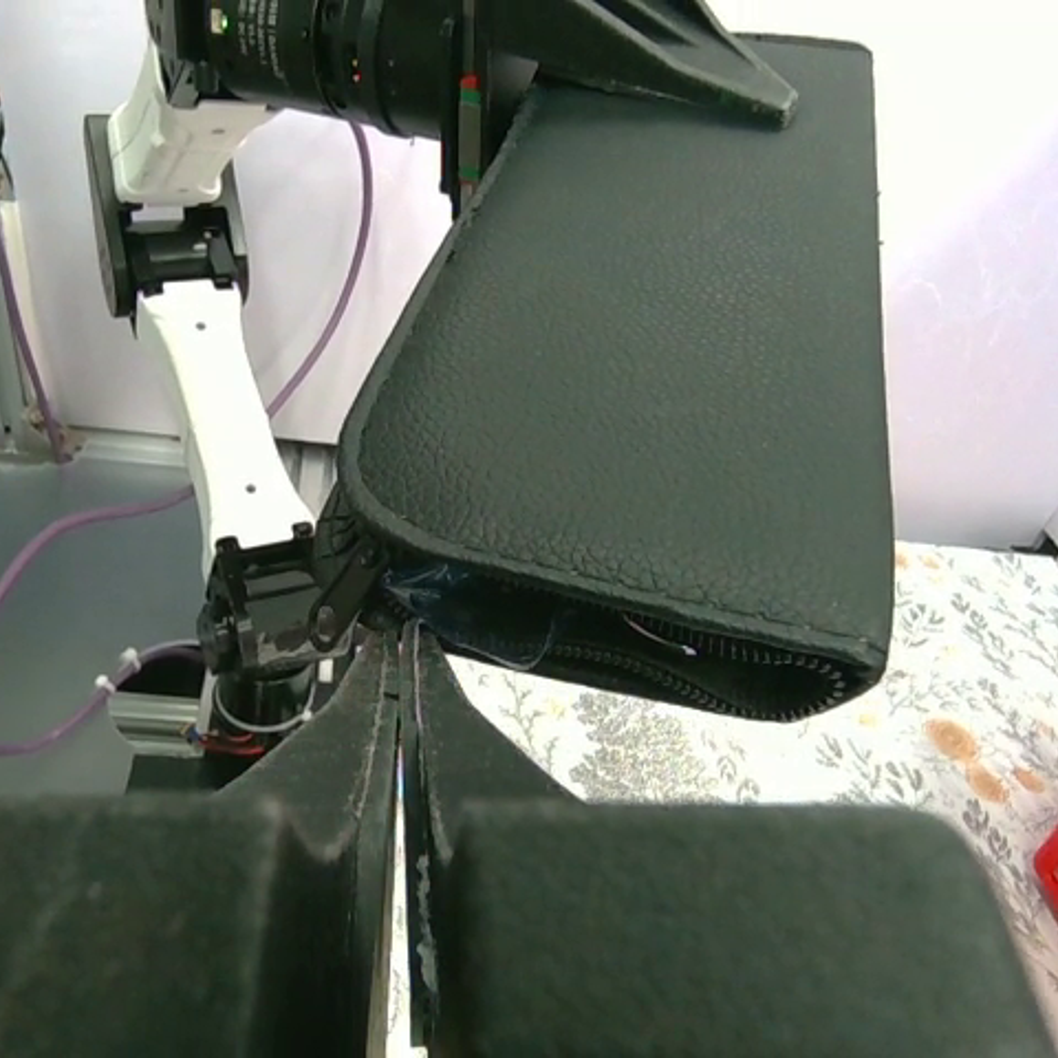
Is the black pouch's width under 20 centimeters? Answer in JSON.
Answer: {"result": true}
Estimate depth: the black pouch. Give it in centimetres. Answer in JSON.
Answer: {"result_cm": 13.8}
